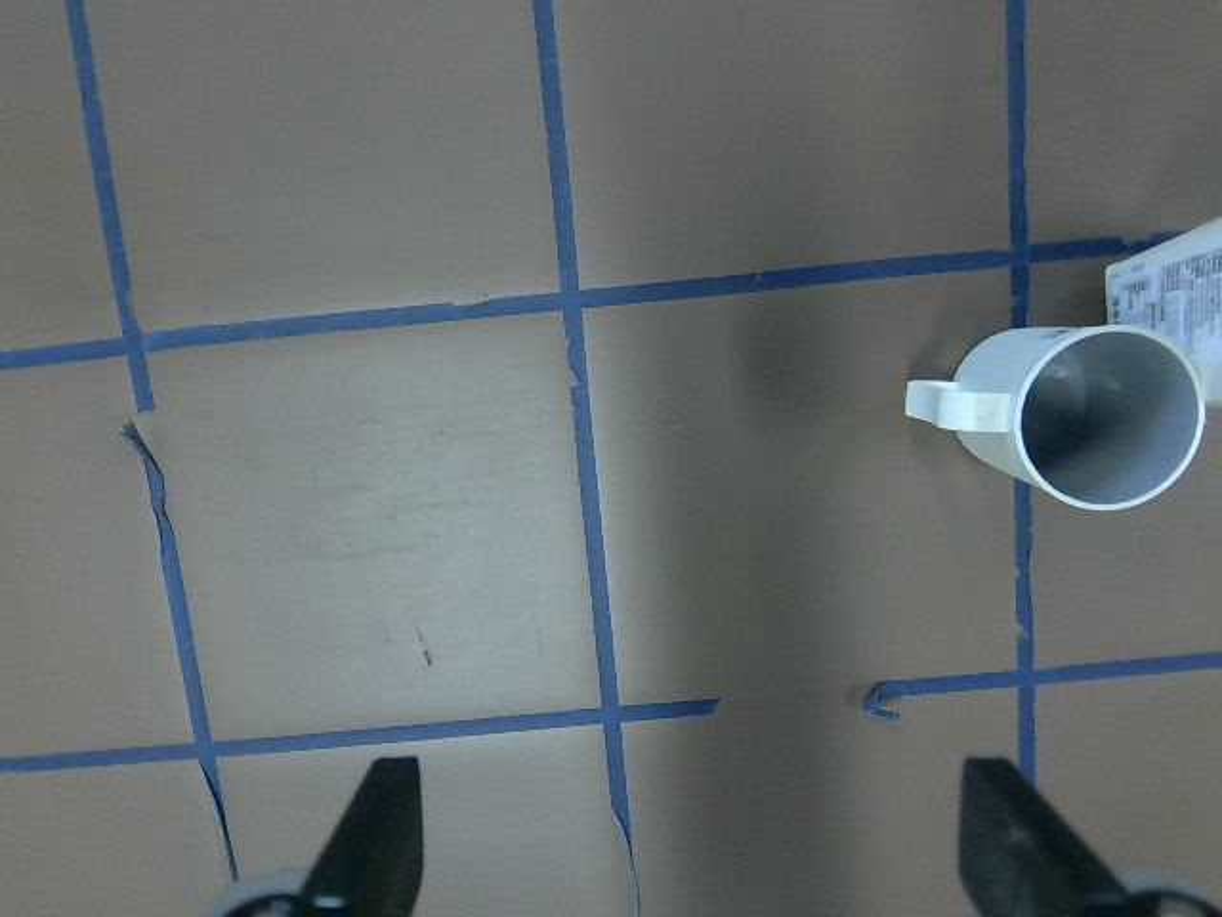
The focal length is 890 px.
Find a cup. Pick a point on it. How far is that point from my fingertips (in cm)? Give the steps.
Where the fingertips would meet: pixel (684, 779), depth ≈ 16.0 cm
Cup: pixel (1083, 411), depth ≈ 47.8 cm
Ahead = object depth - fingertip depth = 47.8 - 16.0 = 31.8 cm
Right of the fingertips ≈ 24.0 cm
Down from the fingertips ≈ -8.5 cm
Total distance = √(ahead² + right² + down²) = √(31.8² + 24.0² + (-8.5)²) = 40.7 cm
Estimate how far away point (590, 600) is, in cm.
50.6
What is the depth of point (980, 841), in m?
0.138
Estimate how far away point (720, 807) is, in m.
0.526
